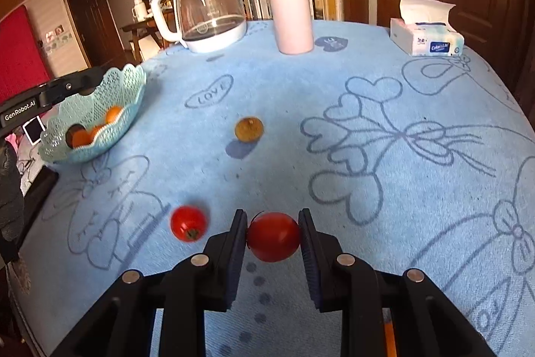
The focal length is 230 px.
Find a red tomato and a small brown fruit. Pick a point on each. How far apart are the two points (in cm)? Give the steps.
Red tomato: at (273, 237), depth: about 10.4 cm
Small brown fruit: at (249, 129), depth: about 22.0 cm
Gap in the image plane: about 6.7 cm
Depth gap = 22.0 - 10.4 = 11.6 cm
Total distance = sqrt(gap in the image plane^2 + depth gap^2) = sqrt(6.7^2 + 11.6^2) = 13.4 cm
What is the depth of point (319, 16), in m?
1.004
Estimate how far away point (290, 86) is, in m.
0.290
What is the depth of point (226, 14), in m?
0.405
